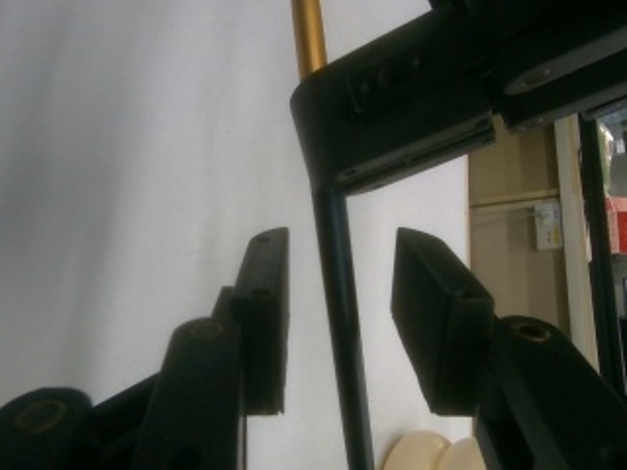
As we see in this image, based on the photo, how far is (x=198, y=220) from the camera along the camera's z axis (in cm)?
16.4

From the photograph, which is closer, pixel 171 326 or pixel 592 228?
pixel 171 326

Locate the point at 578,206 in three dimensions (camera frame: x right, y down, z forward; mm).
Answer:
(820, -88, 1329)

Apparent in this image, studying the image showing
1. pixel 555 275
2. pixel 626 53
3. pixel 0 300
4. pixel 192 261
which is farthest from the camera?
pixel 555 275

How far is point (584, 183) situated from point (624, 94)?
1.129 m

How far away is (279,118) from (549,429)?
0.594 ft

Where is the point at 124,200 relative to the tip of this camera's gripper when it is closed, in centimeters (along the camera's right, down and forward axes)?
(-6.8, -1.8, 2.5)

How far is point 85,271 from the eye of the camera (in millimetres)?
126

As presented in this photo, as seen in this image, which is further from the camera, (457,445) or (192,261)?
(457,445)

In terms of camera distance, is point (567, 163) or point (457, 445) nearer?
point (457, 445)

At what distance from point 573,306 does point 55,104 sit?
1420 mm

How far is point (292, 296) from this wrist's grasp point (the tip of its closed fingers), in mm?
103

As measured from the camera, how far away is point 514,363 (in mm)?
64

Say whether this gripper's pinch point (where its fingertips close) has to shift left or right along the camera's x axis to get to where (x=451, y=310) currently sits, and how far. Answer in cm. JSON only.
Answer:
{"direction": "right", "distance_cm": 1.8}

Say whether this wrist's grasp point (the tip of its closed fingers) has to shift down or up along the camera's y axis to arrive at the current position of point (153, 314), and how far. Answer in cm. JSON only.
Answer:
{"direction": "down", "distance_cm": 2.1}

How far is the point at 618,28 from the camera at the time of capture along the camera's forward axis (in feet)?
0.256

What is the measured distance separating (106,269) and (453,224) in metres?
0.385

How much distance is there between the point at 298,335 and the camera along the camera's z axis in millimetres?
214

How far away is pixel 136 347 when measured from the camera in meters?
0.139

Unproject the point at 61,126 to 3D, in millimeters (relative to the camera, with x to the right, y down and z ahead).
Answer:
(-73, -31, 121)

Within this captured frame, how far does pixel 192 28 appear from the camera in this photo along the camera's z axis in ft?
0.536

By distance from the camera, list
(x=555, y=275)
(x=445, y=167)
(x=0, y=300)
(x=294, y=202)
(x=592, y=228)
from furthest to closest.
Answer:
(x=555, y=275) → (x=592, y=228) → (x=445, y=167) → (x=294, y=202) → (x=0, y=300)

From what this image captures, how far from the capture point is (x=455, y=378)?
7.8cm

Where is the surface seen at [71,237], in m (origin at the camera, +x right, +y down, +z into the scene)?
(-0.071, 0.001, 0.122)

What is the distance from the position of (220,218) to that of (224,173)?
1.9 cm

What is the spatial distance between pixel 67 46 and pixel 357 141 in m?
0.096

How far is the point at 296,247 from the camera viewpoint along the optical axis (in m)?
0.216
